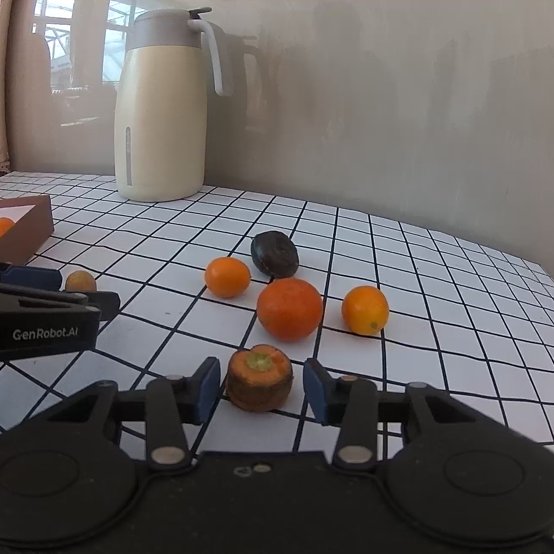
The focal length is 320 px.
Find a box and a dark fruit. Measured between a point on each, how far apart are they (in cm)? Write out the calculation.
Box: pixel (27, 233), depth ~ 25.2 cm
Dark fruit: pixel (274, 252), depth ~ 26.0 cm
Gap across the image ~ 24.5 cm
Depth gap = 26.0 - 25.2 = 0.8 cm
Distance = sqrt(gap across the image**2 + depth gap**2) = sqrt(24.5**2 + 0.8**2) = 24.5 cm
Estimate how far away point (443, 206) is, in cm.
42.7
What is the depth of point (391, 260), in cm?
32.7
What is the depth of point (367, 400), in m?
0.081
